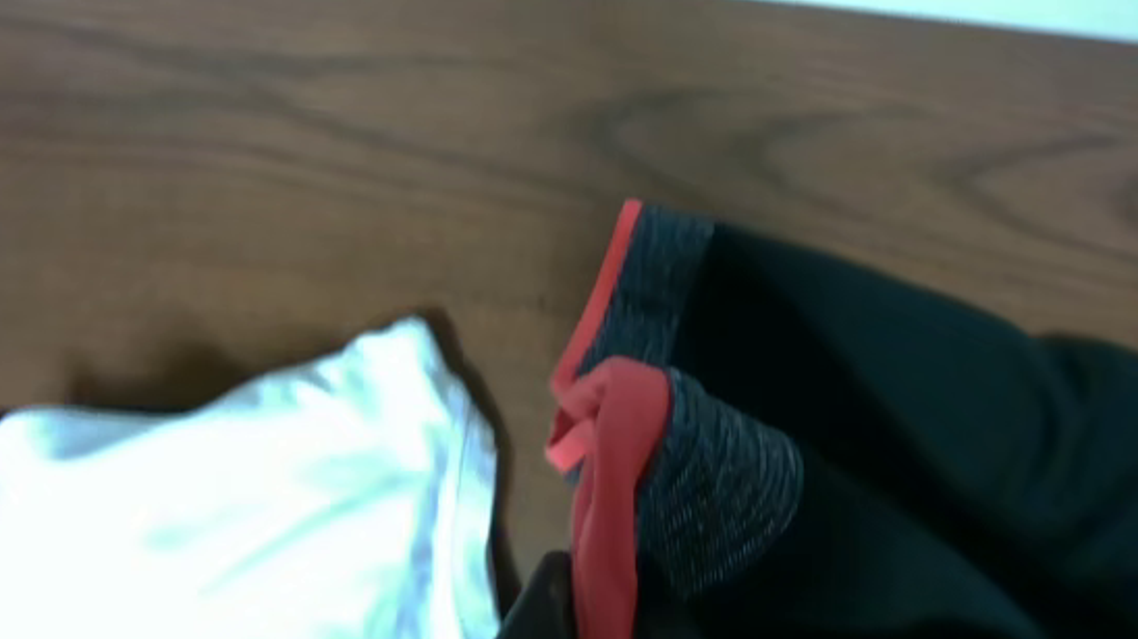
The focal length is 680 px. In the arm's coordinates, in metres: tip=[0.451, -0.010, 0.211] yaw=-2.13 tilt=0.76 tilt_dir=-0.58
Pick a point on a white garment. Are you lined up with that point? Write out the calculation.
White garment: at (225, 567)
Spot straight below the gripper: (588, 568)
Offset right in the picture: about -0.129 m
Offset up in the picture: about -0.001 m
Picture right, in the arm's axes = (cos(yaw), sin(yaw)) = (cos(-2.13), sin(-2.13)) = (-0.531, -0.848)
Picture up, in the arm's axes = (-sin(yaw), cos(yaw)) = (0.848, -0.531)
Move = offset right * picture right + offset up * picture up = -0.129 * (-0.531, -0.848) + (-0.001) * (0.848, -0.531) = (0.068, 0.110) m
New position = tip + move = (0.451, -0.010) + (0.068, 0.110) = (0.519, 0.100) m
Distance to move = sqrt(0.068^2 + 0.110^2) = 0.129 m
Lined up (within 0.02 m)? 0.129 >= 0.02, so no
